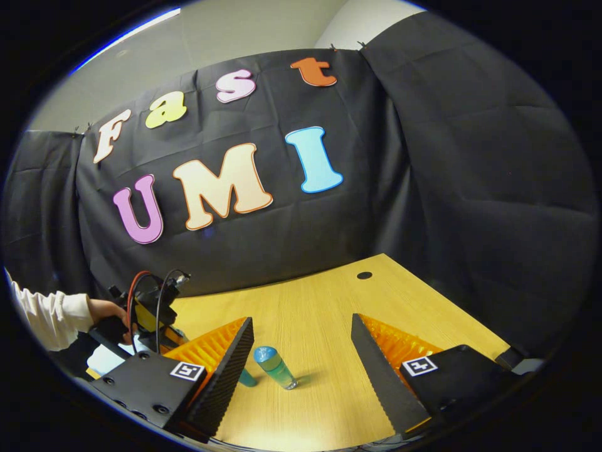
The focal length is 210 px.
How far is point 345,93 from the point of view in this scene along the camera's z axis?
0.722 meters

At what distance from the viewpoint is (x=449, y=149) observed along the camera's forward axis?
54.2cm

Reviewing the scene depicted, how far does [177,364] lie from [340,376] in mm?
372

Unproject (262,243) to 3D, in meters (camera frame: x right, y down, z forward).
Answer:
(-0.152, 0.080, 0.776)

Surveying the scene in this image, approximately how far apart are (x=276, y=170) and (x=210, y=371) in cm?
76.0

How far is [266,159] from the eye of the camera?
0.745 m

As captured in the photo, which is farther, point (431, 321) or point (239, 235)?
point (239, 235)

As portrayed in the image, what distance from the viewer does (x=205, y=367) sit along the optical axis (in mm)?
70

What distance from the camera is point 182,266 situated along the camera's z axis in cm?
75.6

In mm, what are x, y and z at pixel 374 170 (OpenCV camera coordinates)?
(305, -263, 763)

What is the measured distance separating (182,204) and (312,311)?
0.677 meters

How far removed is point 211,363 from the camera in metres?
0.075

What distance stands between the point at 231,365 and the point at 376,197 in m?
0.814

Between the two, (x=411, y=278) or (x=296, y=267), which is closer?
(x=411, y=278)

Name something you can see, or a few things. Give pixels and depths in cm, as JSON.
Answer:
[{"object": "bottle", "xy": [274, 366], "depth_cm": 22.4}]

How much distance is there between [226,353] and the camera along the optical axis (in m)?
0.088

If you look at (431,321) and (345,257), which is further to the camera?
(345,257)

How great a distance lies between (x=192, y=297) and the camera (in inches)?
31.58
